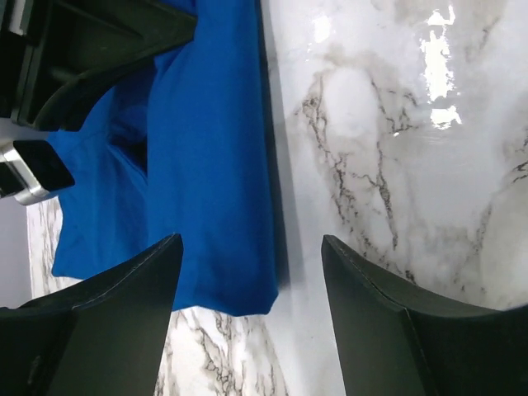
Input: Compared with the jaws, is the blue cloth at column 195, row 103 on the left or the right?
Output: Left.
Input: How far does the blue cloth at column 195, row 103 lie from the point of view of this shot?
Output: 18.0 centimetres.
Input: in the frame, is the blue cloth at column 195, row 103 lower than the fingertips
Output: No.
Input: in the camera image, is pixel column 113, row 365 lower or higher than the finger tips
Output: Lower.
